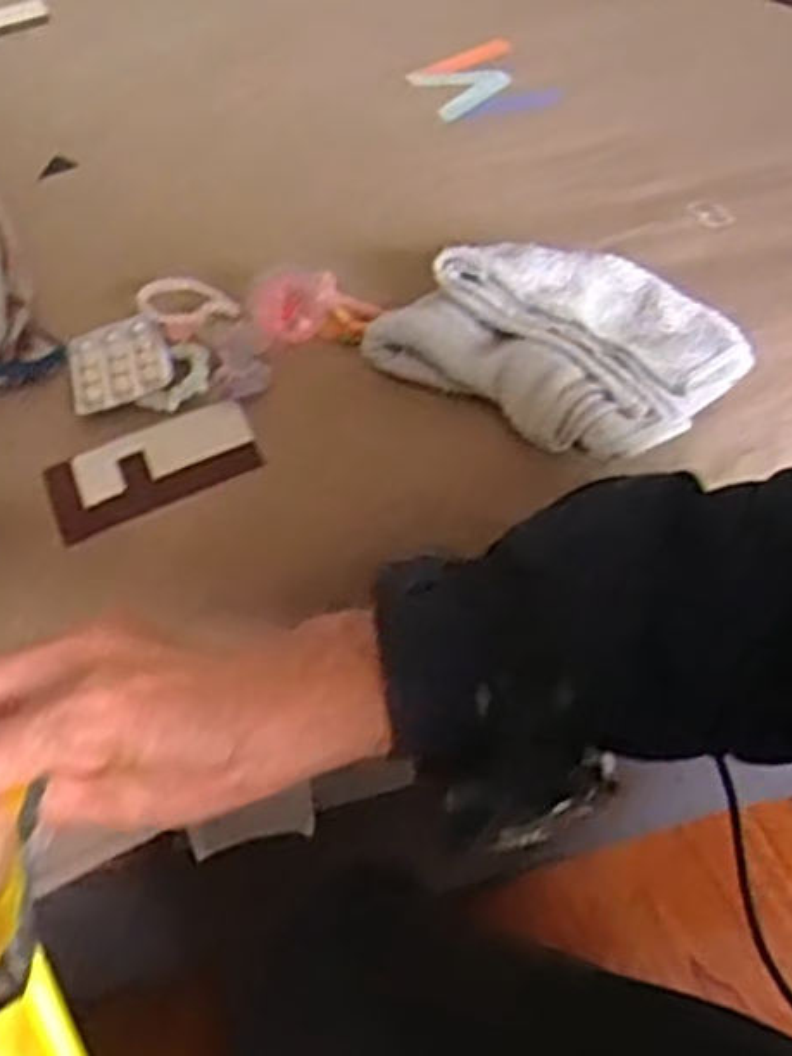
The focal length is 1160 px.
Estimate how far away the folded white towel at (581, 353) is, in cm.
65.1
